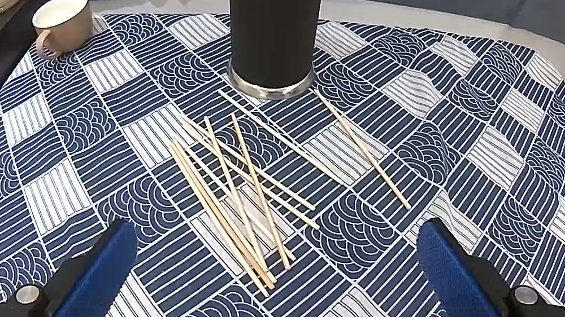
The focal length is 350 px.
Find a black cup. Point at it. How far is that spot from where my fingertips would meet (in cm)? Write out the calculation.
Where the fingertips would meet: at (274, 213), depth ≈ 13.1 cm
Black cup: at (277, 22), depth ≈ 35.9 cm
Ahead = object depth - fingertip depth = 35.9 - 13.1 = 22.8 cm
Right of the fingertips ≈ 0.2 cm
Down from the fingertips ≈ -14.2 cm
Straight-line distance = √(ahead² + right² + down²) = √(22.8² + 0.2² + (-14.2)²) = 26.9 cm
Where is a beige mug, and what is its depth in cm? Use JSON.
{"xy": [65, 22], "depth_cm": 43.6}
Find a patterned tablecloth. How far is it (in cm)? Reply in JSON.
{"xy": [418, 106], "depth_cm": 43.8}
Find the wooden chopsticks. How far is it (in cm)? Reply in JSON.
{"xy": [240, 194], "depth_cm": 34.8}
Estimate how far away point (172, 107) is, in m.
0.421
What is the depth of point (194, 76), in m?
0.459
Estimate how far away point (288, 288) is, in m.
0.285
